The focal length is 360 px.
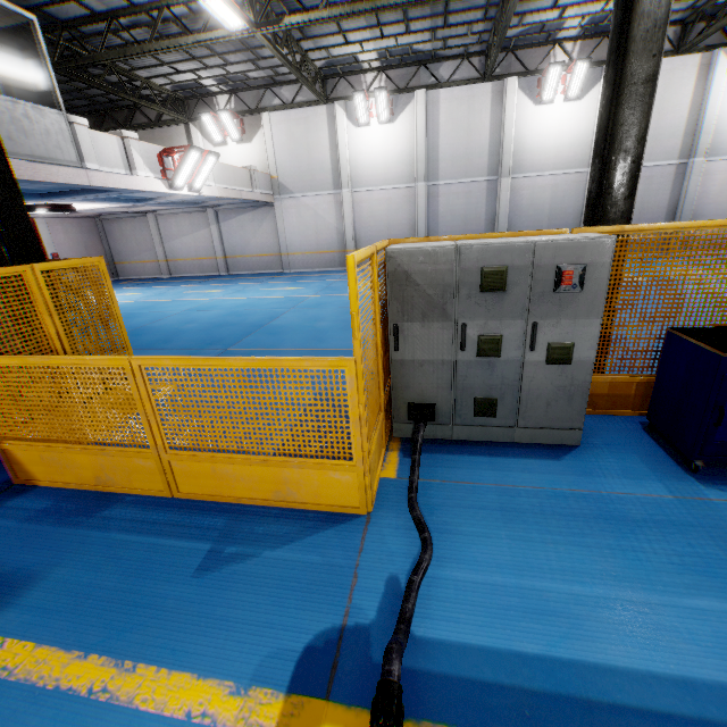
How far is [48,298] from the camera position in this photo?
4.36 m

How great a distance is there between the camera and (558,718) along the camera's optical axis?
1.88 m

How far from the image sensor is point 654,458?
374cm

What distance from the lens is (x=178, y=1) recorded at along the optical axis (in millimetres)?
11078

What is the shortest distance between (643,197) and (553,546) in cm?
2046

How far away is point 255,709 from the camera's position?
2.00m

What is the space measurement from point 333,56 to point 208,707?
2031cm

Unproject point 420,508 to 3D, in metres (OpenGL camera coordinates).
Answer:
(0.52, -1.32, -3.31)

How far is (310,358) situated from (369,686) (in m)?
2.07

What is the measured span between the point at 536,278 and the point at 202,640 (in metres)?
3.90

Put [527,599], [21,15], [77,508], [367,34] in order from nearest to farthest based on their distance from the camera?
[527,599] < [77,508] < [21,15] < [367,34]

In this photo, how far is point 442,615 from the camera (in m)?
2.41

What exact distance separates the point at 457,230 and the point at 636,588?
738 inches

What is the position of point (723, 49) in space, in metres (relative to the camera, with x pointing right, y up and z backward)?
(14.38, 12.56, -14.54)

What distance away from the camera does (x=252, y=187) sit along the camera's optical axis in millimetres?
17938

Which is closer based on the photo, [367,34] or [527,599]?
[527,599]

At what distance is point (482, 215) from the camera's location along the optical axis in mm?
18484

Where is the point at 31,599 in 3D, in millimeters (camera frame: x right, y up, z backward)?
(-2482, -1760, -2715)

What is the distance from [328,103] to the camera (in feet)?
58.8

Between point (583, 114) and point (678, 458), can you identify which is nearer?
point (678, 458)

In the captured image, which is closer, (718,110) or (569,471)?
(569,471)

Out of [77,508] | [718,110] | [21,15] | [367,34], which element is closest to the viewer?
[77,508]

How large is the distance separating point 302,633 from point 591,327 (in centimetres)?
354
